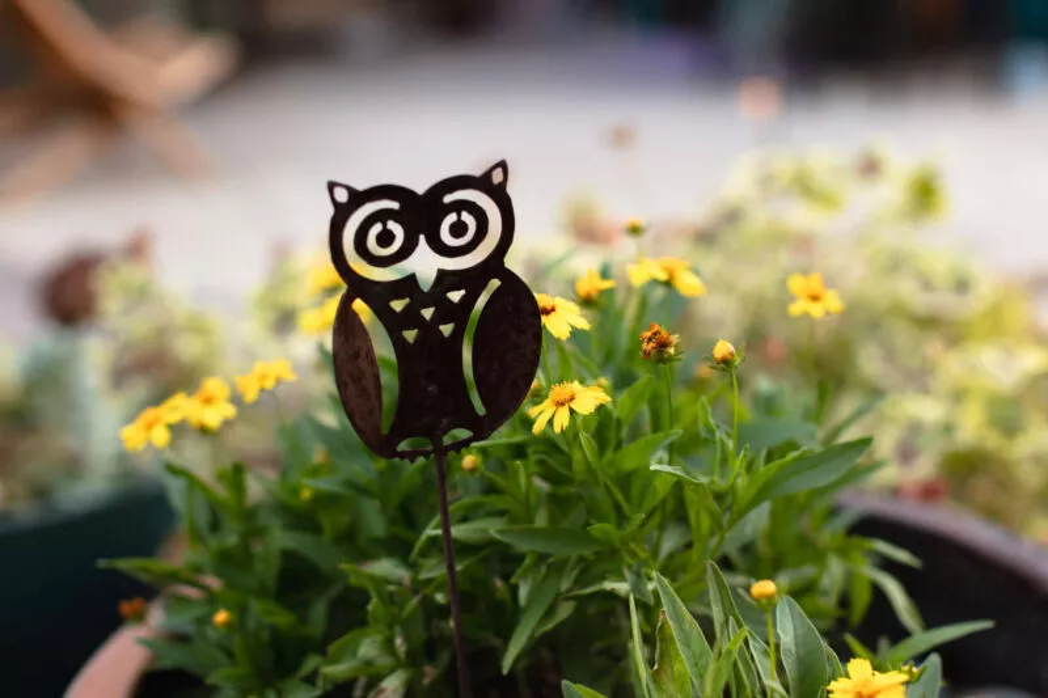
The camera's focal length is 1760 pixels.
Give your best guess for how wide the green leaf at (803, 472) is. (Unit: cm) No need to be exact. Spell it out.
Answer: Two centimetres.
Determine whether the metal owl garden stake is narrower than 5 centimetres.
Answer: No.
How long is the green leaf at (803, 472) at its longest point? (Unit: cm) No need to be exact. Spell it out.
Answer: Seven centimetres.
